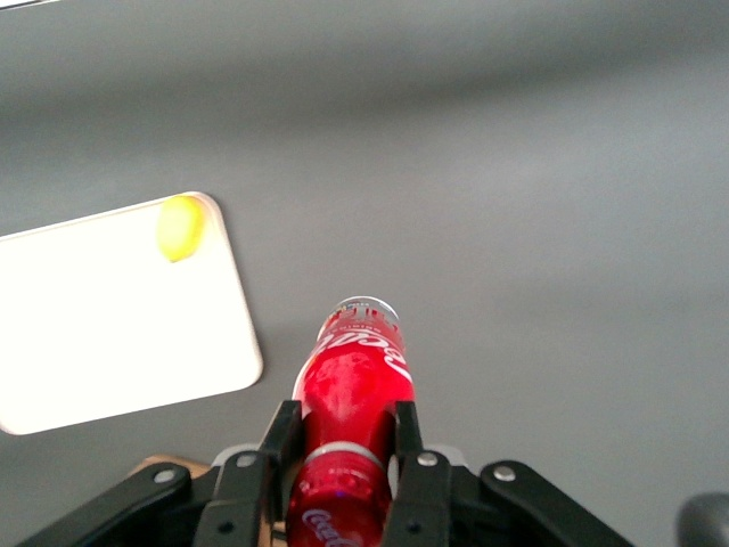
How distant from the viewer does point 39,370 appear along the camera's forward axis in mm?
578

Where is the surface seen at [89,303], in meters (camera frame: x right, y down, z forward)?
(-0.364, 0.038, 0.565)

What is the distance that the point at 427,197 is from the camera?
549mm

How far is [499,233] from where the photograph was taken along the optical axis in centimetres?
55.6

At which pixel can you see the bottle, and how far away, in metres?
[354, 382], 0.153 metres

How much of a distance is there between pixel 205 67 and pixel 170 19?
6.7 centimetres

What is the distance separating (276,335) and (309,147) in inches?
9.59

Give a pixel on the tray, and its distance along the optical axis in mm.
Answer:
(103, 342), 573 mm

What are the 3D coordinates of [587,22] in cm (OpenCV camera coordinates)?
(26.0, -30.1, 51.9)

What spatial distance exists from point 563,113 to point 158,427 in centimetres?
66.7

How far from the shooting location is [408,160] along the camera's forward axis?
542 millimetres

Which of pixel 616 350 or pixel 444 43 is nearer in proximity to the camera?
pixel 444 43

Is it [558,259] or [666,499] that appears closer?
[558,259]

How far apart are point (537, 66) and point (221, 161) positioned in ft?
1.316

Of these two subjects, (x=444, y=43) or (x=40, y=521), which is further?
(x=40, y=521)

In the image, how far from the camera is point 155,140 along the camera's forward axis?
0.537m

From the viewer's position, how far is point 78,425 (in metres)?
0.594

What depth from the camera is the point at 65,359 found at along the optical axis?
576 mm

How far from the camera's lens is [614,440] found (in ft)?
1.969
